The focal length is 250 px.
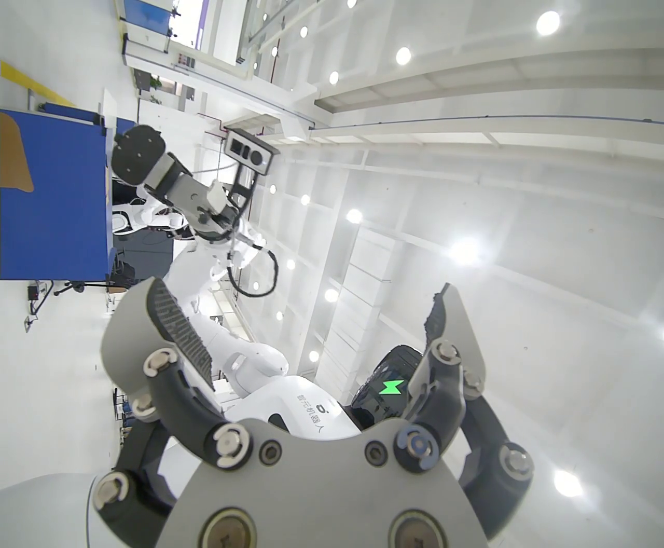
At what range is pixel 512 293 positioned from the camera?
3.68 m

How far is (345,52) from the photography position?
490.8 centimetres

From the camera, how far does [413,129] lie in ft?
14.05

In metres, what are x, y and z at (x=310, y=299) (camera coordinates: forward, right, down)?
(7.055, -0.363, 0.548)

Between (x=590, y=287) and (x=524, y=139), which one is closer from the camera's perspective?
(x=590, y=287)

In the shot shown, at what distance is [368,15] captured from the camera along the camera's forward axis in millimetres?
4482

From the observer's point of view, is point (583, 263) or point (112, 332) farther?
point (583, 263)

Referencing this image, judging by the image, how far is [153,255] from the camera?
3975 millimetres

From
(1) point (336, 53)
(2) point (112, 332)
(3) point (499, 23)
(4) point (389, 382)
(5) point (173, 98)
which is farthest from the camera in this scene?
(5) point (173, 98)

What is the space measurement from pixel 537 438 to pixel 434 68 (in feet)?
18.38

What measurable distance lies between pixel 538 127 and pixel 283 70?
6611mm

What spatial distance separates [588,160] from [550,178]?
47.7cm

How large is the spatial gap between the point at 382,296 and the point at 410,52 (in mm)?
4495

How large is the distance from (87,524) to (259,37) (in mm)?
8399

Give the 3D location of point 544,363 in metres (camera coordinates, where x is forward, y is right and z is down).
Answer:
(3.255, 3.053, 1.147)

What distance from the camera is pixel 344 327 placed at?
20.442ft

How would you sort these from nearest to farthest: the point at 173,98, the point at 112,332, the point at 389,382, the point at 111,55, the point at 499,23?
the point at 112,332 → the point at 389,382 → the point at 499,23 → the point at 111,55 → the point at 173,98

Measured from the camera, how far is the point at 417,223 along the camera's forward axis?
194.98 inches

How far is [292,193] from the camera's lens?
306.62 inches

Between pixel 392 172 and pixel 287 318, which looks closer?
pixel 392 172

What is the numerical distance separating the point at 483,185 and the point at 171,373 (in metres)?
5.09

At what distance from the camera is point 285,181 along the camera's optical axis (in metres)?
8.06

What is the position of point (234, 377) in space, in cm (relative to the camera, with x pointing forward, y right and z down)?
(59.9, -21.6, 23.7)
